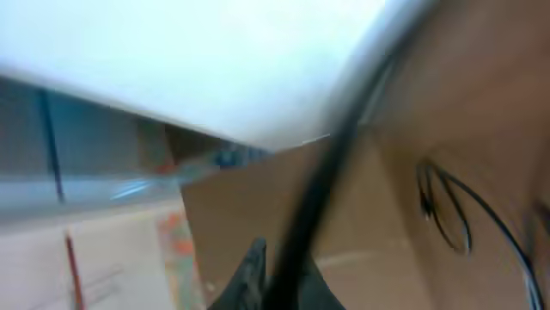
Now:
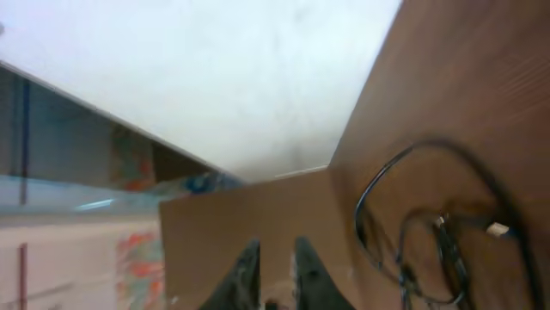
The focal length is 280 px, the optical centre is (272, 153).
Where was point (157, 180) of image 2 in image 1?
[176, 161]
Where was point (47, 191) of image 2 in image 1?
[81, 183]
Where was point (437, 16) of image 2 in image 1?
out of view
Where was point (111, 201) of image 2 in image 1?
[143, 185]
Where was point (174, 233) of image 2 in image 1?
[201, 217]
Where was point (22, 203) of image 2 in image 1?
[60, 198]
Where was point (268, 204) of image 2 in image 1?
[300, 175]
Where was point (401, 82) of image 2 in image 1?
out of view
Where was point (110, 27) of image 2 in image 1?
out of view
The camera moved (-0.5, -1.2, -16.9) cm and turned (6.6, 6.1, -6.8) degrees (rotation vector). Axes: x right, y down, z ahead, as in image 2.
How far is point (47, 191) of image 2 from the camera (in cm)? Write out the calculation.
In image 1: (81, 183)
Lens distortion: small
Without the rotation = (81, 183) rotated by (-6.6, -6.1, 6.8) degrees = (26, 193)
Disparity in x = 26 - 47 = -21 px
Pixels from centre = 26 - 272 = -246 px
Depth = (focal length * move right - pixels from centre * move ahead) / disparity = (280 * (-0.5) - (-246) * (-16.9)) / (-21) = (-140 - 4157.4) / (-21) = -4297.4 / (-21) = 204.6 cm
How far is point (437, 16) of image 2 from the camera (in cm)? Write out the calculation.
In image 1: out of view, so can't triangulate
Depth ~ 21.8 cm
